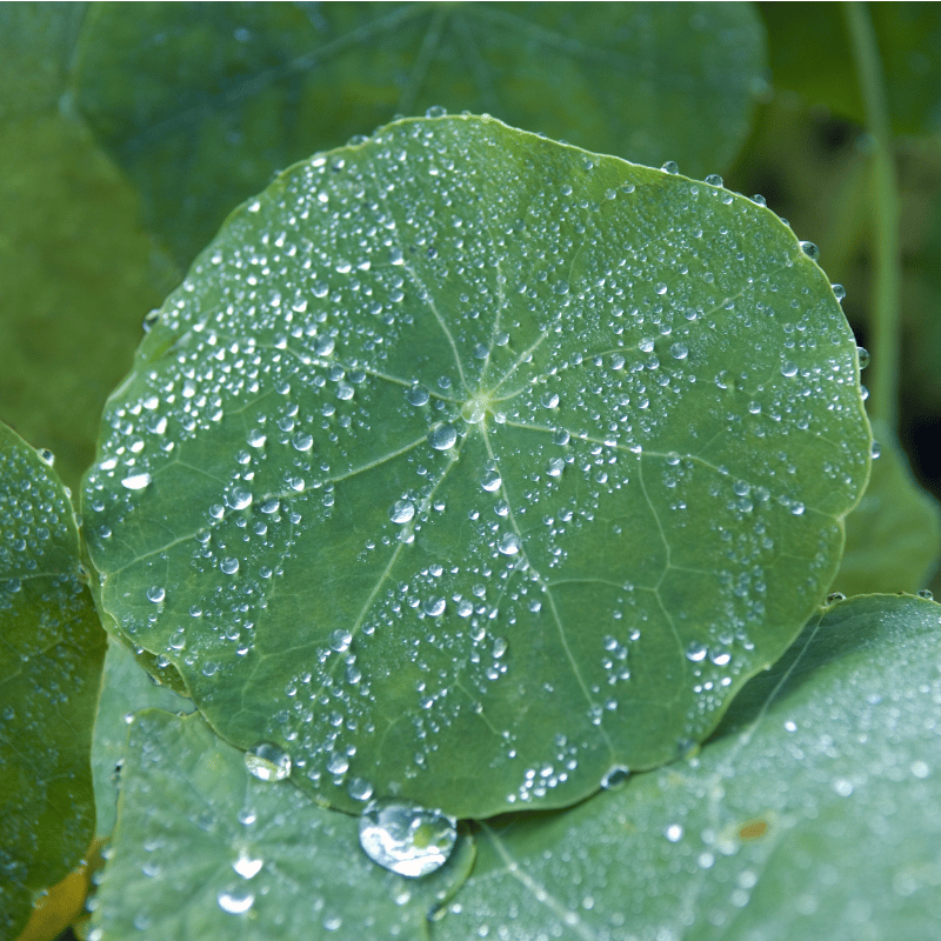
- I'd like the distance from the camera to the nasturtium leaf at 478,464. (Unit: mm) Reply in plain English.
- It's roughly 112 millimetres from the lens.
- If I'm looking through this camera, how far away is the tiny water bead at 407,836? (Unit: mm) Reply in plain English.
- Roughly 107 millimetres from the viewpoint.
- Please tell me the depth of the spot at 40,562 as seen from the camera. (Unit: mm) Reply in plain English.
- Close to 112 millimetres.
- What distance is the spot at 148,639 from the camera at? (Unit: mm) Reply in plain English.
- That's 109 millimetres.
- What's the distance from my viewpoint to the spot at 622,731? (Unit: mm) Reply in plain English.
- Maybe 105 millimetres.
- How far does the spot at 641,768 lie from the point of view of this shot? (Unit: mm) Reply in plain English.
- Estimated at 105 millimetres.
